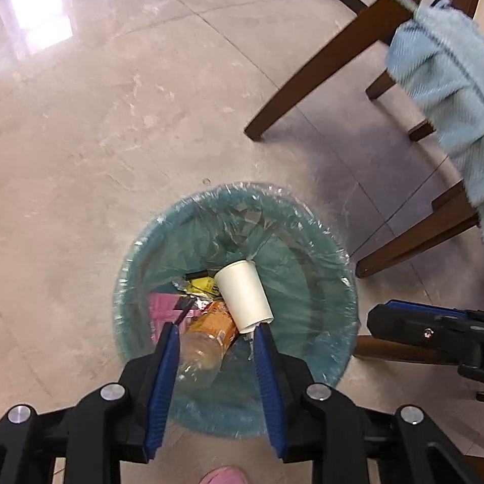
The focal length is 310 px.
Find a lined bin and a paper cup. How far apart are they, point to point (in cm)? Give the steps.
Lined bin: pixel (340, 269), depth ≈ 30.3 cm
Paper cup: pixel (243, 296), depth ≈ 41.6 cm
Offset across the image ≈ 9.9 cm
Depth offset = 41.6 − 30.3 = 11.3 cm
Straight-line distance = √(offset across the image² + depth offset²) = √(9.9² + 11.3²) = 15.0 cm
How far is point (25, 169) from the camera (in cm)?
53.4
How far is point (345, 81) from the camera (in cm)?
72.7
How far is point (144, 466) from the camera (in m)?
0.478
